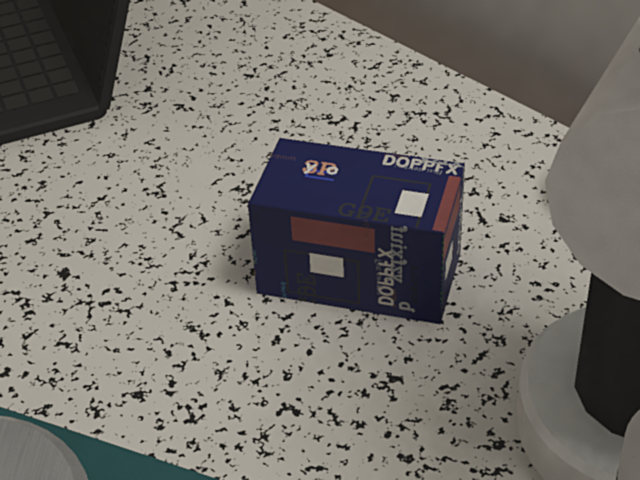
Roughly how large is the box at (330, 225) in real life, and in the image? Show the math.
True size ≈ 13.3 cm
Edge pixels: (249, 214), (460, 245)
Size in the image = √((460 - 249)² + (245 - 214)²) = 213 px
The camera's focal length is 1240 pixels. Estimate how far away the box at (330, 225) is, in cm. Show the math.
Depth = focal length · true size / size in the image = 1240 · 13.3 / 213 = 77.4 cm
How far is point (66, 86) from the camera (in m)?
0.927
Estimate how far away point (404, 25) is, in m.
1.040
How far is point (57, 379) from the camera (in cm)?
72.8
